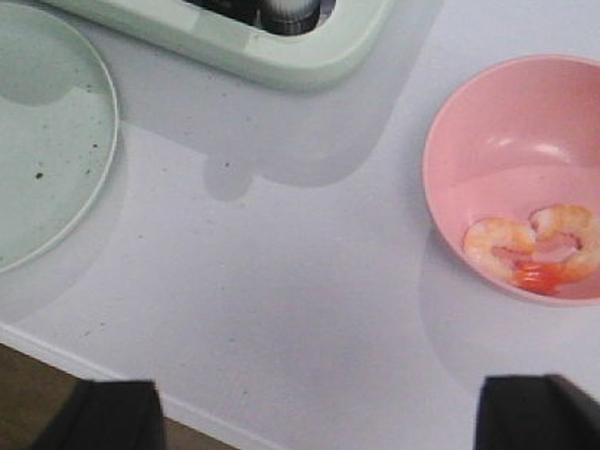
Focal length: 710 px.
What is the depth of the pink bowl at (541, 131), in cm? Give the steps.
Actual span ≈ 12.8 cm
Edge pixels: (562, 56), (562, 303)
Span in pixels = 303 - 56 = 247 px
Distance = focal length * actual span / span in pixels = 710 * 12.8 / 247 = 36.8 cm
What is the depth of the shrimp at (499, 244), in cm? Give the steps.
Actual span ≈ 3.4 cm
Edge pixels: (469, 229), (526, 257)
Span in pixels = sqrt((526 - 469)^2 + (257 - 229)^2) = 64 px
Distance = focal length * actual span / span in pixels = 710 * 3.4 / 64 = 37.7 cm
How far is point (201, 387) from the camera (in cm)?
38.0
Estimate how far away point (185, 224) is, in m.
0.411
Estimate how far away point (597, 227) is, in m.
0.386
